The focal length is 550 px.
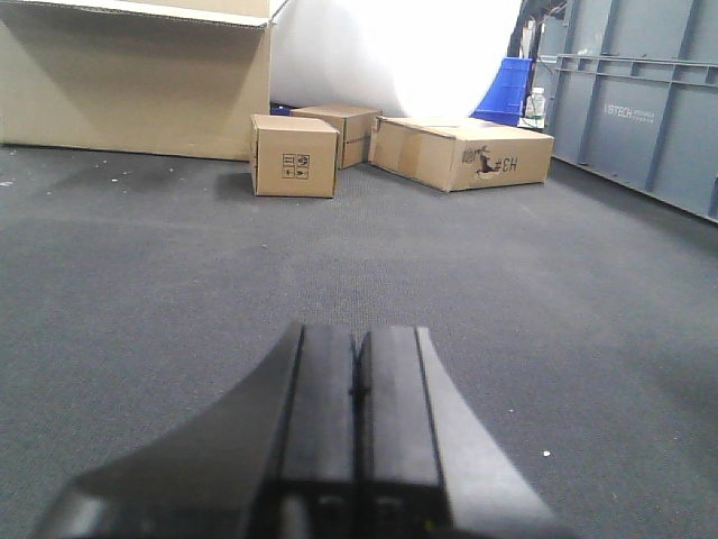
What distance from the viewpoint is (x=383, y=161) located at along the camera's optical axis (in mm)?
1013

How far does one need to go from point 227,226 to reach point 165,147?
1.230 feet

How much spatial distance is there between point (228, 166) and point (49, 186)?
0.904 feet

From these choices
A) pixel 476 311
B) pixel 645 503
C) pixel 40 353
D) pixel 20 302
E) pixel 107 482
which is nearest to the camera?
pixel 107 482

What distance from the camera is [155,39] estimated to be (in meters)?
0.897

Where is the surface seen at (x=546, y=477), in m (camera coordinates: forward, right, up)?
(0.305, 0.109, -0.127)

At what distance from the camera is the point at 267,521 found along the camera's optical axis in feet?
0.221

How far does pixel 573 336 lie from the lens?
1.523 feet

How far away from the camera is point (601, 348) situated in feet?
1.473

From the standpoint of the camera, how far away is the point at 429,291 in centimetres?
52.4

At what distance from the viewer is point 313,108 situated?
3.396ft

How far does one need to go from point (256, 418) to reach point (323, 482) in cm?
1.5

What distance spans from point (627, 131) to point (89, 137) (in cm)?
94.6

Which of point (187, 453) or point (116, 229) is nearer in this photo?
point (187, 453)

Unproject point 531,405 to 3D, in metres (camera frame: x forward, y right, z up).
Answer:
(0.366, 0.122, -0.105)

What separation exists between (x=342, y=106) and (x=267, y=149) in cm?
38.3

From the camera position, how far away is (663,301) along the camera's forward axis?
21.67 inches

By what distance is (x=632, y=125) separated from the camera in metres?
1.004

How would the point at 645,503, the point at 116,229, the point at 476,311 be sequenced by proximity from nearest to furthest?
the point at 645,503, the point at 476,311, the point at 116,229

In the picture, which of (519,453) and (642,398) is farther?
(642,398)

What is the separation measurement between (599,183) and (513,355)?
737mm

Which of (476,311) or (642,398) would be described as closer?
(642,398)

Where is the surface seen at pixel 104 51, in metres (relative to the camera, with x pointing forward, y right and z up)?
(0.892, -0.383, 0.309)
